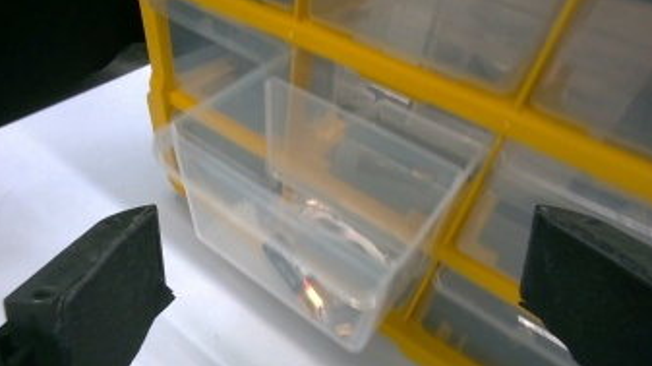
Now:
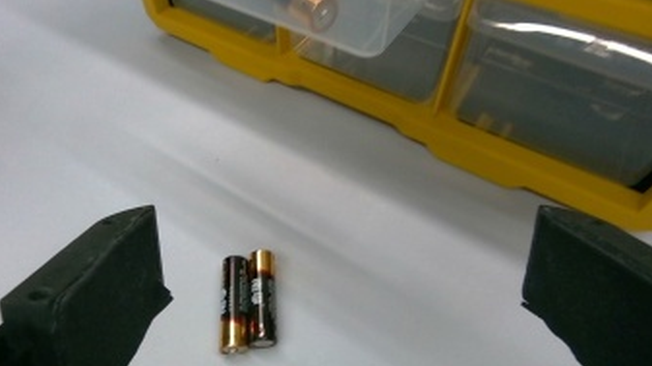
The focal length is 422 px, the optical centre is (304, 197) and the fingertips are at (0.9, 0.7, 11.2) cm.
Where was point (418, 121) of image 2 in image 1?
[392, 328]
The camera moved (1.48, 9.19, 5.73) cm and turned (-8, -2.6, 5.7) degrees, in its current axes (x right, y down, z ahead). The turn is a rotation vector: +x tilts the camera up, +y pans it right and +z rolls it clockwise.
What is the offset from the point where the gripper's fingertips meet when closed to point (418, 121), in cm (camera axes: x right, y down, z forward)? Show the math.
In image 1: (392, 328)
Lens distortion: small
Without the rotation = (392, 328) rotated by (8, 2.6, -5.7) degrees = (419, 257)
Shift in y = 257 − 121 = 136 px
Pixels from centre = 257 − 197 = 60 px
Depth = (focal length × move down − pixels from centre × move ahead) ÷ shift = (422 × 9.19 − 60 × 5.73) ÷ 136 = (3878.18 − 343.8) ÷ 136 = 3534.38 ÷ 136 = 26.0 cm
Right of the camera = (x − centre x) × depth ÷ focal length = (418 − 304) × 26.0 ÷ 422 = 7.0 cm
Down from the camera = (y − centre y) × depth ÷ focal length = (121 − 197) × 26.0 ÷ 422 = -4.7 cm
Offset = (right, down, depth) − fingertips = (7.0, -4.7, 26.0) − (0.9, 0.7, 11.2) = (6.1, -5.4, 14.8) cm
Between the fingers? no
